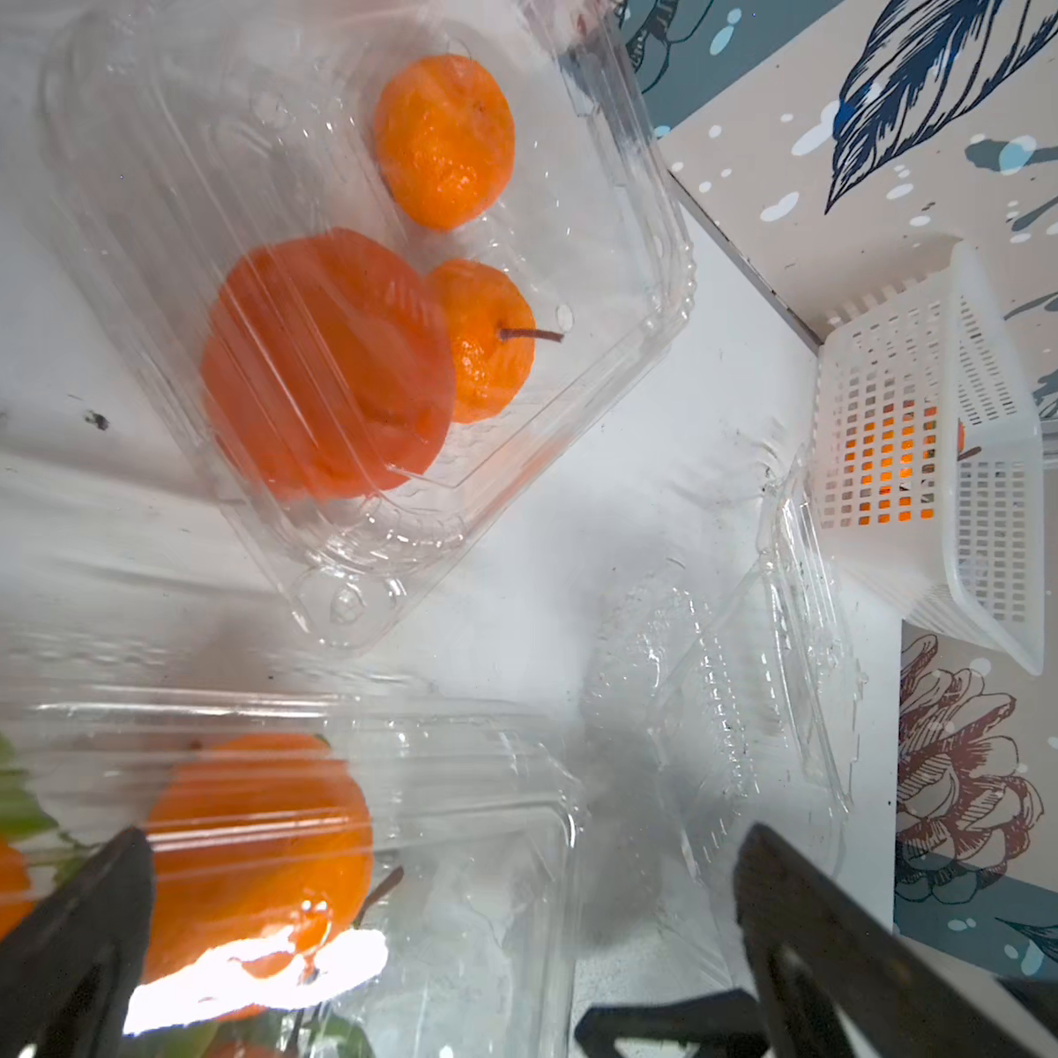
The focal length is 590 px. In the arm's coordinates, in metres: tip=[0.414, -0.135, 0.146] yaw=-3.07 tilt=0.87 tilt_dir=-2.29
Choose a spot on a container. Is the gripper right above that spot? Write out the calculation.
Container: at (236, 115)
Going straight down, the gripper lands at: (186, 715)
Error right in the picture ≈ 0.008 m
Error up in the picture ≈ 0.195 m
Picture right, in the arm's axes = (cos(yaw), sin(yaw)) = (cos(-3.07), sin(-3.07)) = (-0.997, -0.072)
Picture up, in the arm's axes = (-sin(yaw), cos(yaw)) = (0.072, -0.997)
Move = error right × picture right + error up × picture up = 0.008 × (-0.997, -0.072) + 0.195 × (0.072, -0.997) = (0.006, -0.195) m
New position = tip + move = (0.414, -0.135) + (0.006, -0.195) = (0.420, -0.330) m
Length of the move = √(0.006² + (-0.195)²) = 0.195 m
Lined up (within 0.02 m)? 0.195 ≥ 0.02, so no
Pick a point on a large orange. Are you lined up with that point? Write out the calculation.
Large orange: at (331, 383)
Going straight down, the gripper lands at: (186, 715)
Error right in the picture ≈ 0.013 m
Error up in the picture ≈ 0.089 m
Picture right, in the arm's axes = (cos(yaw), sin(yaw)) = (cos(-3.07), sin(-3.07)) = (-0.997, -0.072)
Picture up, in the arm's axes = (-sin(yaw), cos(yaw)) = (0.072, -0.997)
Move = error right × picture right + error up × picture up = 0.013 × (-0.997, -0.072) + 0.089 × (0.072, -0.997) = (-0.007, -0.090) m
New position = tip + move = (0.414, -0.135) + (-0.007, -0.090) = (0.407, -0.225) m
Length of the move = √((-0.007)² + (-0.090)²) = 0.090 m
Lined up (within 0.02 m)? 0.090 ≥ 0.02, so no
